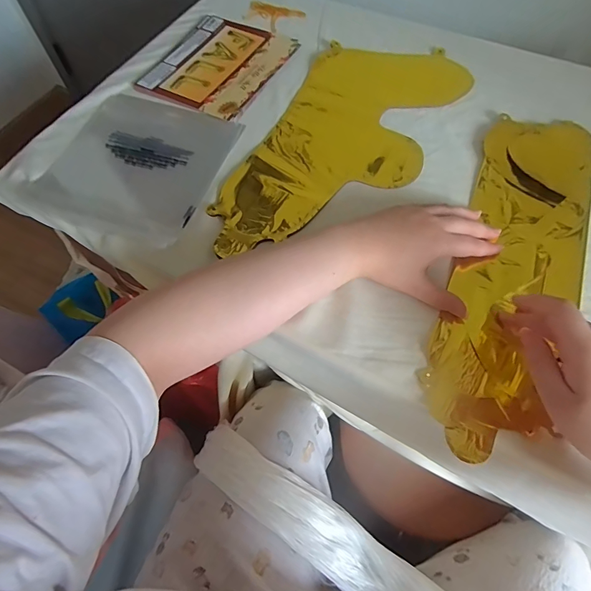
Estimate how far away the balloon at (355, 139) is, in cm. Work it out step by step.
Opposite edges: (375, 51), (221, 258)
Physical size ≈ 32.4 cm
Size in the image = √((375 − 221)² + (258 − 51)²) = 258 px
Focal length ≈ 400 px
Depth = focal length × physical size / size in the image = 400 × 32.4 / 258 = 50.2 cm
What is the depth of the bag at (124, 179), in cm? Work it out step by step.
Opposite edges: (31, 190), (243, 128)
Physical size ≈ 27.8 cm
Size in the image = √((243 − 31)² + (190 − 128)²) = 221 px
Depth = focal length × physical size / size in the image = 400 × 27.8 / 221 = 50.3 cm
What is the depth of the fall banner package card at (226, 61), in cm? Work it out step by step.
Opposite edges: (135, 87), (298, 43)
Physical size ≈ 24.8 cm
Size in the image = √((298 − 135)² + (87 − 43)²) = 169 px
Depth = focal length × physical size / size in the image = 400 × 24.8 / 169 = 58.7 cm
